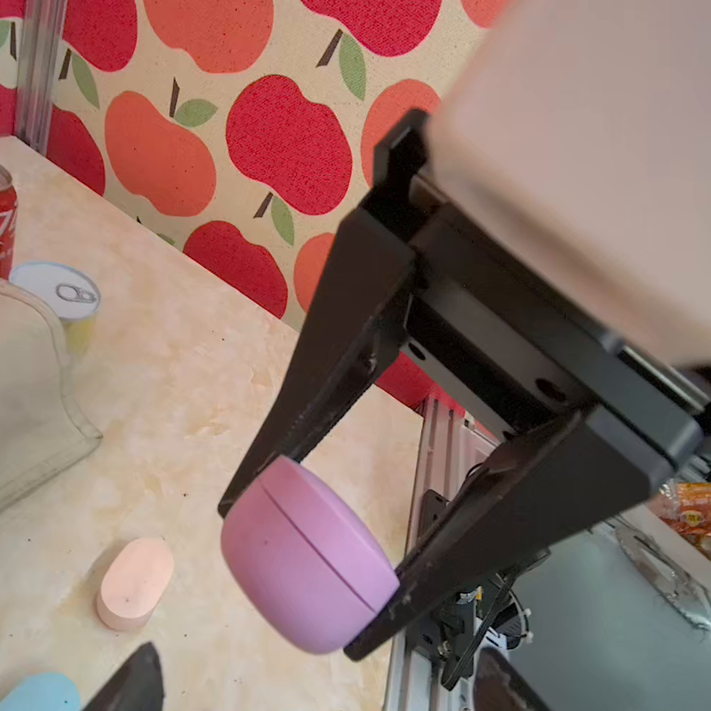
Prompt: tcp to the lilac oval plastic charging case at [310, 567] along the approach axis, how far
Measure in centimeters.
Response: 1.1

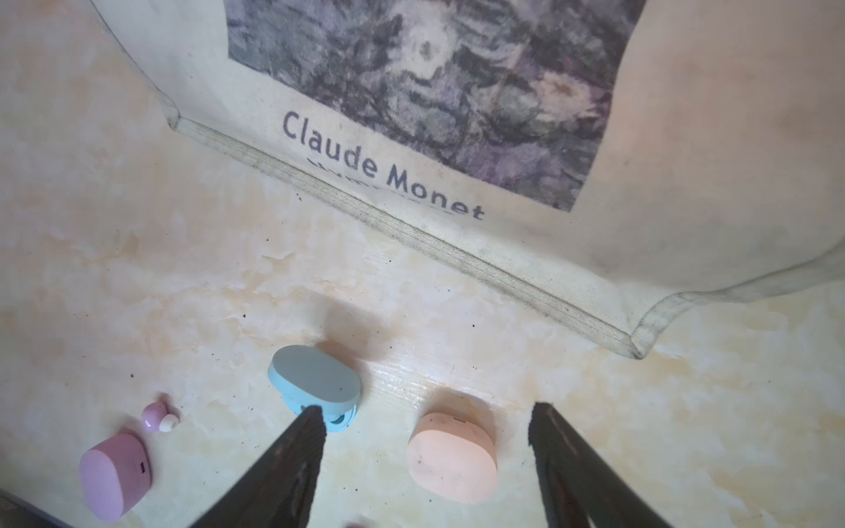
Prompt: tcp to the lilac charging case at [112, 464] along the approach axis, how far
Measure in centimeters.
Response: 7.9

